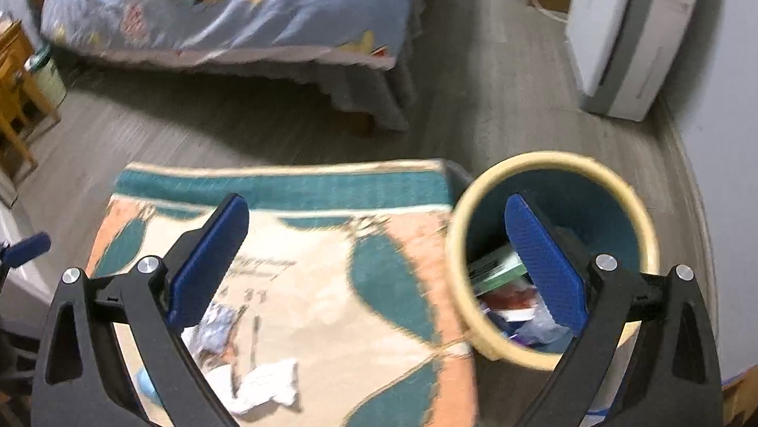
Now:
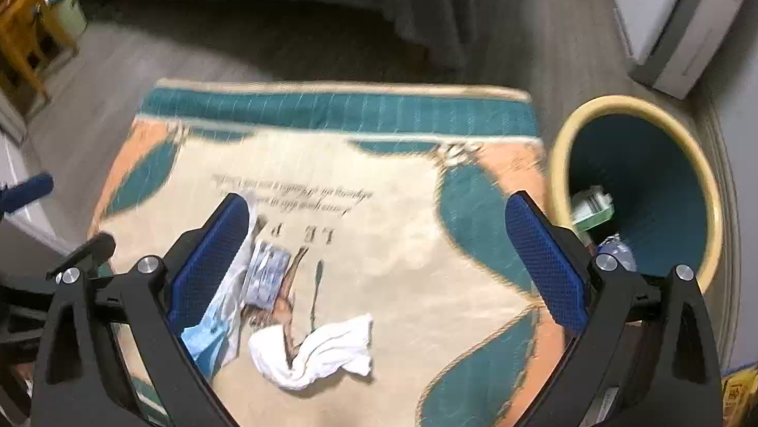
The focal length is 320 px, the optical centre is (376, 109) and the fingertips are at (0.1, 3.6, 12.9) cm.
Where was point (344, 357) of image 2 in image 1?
[275, 391]
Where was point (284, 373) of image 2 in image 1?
[230, 401]
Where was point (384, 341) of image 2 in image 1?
[307, 380]
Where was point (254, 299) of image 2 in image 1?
[208, 345]
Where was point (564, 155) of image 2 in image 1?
[461, 223]
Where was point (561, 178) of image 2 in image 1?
[456, 244]
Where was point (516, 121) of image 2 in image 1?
[424, 191]
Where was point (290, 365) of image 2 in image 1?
[235, 395]
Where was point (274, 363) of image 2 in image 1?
[223, 393]
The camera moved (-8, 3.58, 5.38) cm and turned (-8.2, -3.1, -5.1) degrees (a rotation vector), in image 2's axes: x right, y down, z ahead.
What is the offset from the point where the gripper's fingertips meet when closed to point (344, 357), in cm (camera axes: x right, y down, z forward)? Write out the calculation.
In image 1: (275, 391)
Lens distortion: too large to triangulate
Depth by eye ≈ 18.8 cm
Right of the camera ≈ -2.5 cm
Down from the camera ≈ 18.8 cm
From the fingertips = (right, down, depth) - fingertips = (-2.5, 18.8, 18.8) - (0.1, 3.6, 12.9) = (-2.6, 15.2, 5.9) cm
Is that point where the fingertips would close? no
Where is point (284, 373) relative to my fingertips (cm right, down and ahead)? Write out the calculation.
In image 1: (230, 401)
Lens distortion: too large to triangulate
Depth by eye ≈ 17.8 cm
Right of the camera ≈ -7.1 cm
Down from the camera ≈ 20.4 cm
From the fingertips = (right, down, depth) - fingertips = (-7.1, 20.4, 17.8) - (0.1, 3.6, 12.9) = (-7.2, 16.8, 4.9) cm
Is that point where the fingertips would close? no
